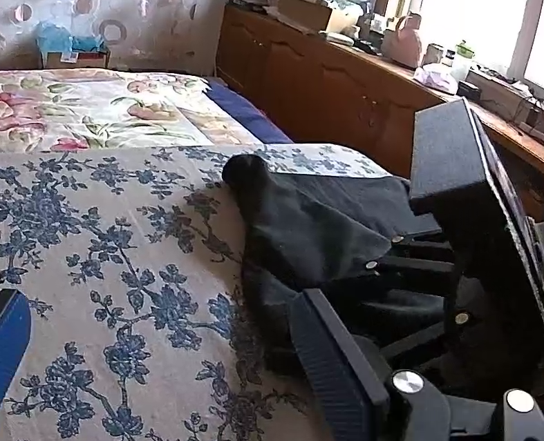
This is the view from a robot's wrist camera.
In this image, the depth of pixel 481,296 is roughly 163 mm.
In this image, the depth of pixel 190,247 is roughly 317 mm.
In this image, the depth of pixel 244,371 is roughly 242 mm.
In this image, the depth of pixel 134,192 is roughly 351 mm.
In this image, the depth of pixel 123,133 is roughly 1042 mm.
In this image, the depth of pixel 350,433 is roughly 80 mm.
